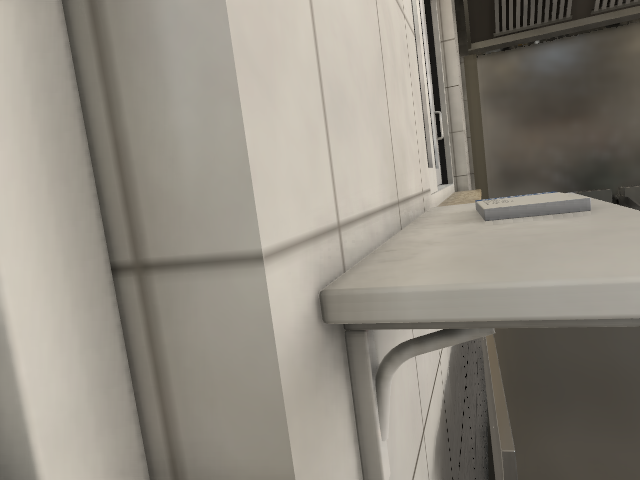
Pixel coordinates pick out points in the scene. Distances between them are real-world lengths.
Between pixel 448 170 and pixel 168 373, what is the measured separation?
245.2 centimetres

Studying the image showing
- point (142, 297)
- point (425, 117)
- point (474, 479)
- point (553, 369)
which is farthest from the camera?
point (425, 117)

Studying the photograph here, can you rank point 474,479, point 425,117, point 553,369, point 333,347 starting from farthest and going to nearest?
point 425,117, point 474,479, point 553,369, point 333,347

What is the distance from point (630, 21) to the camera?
103.51 inches

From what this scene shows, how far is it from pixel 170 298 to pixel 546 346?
929mm

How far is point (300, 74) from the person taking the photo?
228 millimetres

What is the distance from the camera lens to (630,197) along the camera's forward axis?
101.25 inches

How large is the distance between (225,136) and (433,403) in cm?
49.7

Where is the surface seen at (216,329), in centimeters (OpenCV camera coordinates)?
(-4.3, 3.7, 18.6)

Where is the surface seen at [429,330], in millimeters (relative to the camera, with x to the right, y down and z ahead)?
(143, 118, 586)

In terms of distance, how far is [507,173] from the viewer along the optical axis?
9.752 feet

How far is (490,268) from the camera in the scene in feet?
0.732

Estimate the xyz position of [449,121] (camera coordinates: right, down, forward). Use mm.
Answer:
(719, -658, 2488)

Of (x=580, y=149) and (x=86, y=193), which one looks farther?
(x=580, y=149)

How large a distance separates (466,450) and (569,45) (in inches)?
106.95

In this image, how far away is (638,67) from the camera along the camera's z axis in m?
2.649

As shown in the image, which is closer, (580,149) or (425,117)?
(425,117)

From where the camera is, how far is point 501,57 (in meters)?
2.884

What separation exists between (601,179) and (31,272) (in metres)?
3.248

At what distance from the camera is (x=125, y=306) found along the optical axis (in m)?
0.201

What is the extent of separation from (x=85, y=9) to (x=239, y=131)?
0.285ft

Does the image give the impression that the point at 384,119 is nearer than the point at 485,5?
Yes

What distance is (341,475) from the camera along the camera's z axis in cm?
23.5
